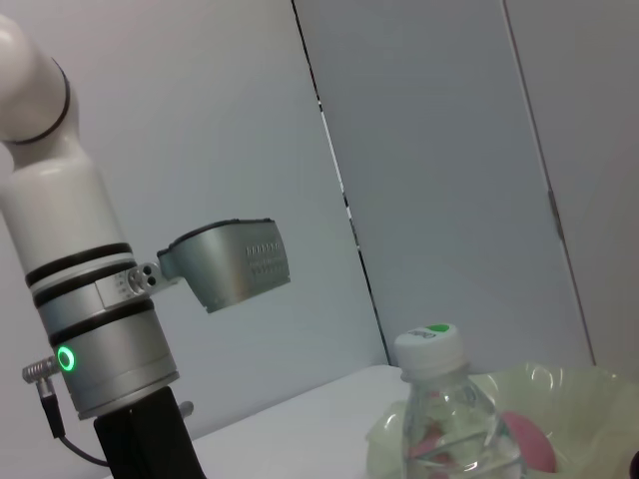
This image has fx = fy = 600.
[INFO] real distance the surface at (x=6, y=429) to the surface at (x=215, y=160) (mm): 423
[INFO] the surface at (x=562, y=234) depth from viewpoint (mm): 560
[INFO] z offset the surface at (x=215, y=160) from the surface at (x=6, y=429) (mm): 114
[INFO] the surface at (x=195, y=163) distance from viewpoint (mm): 832
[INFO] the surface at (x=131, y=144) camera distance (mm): 801
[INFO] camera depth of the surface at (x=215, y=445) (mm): 759
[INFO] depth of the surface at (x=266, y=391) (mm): 858
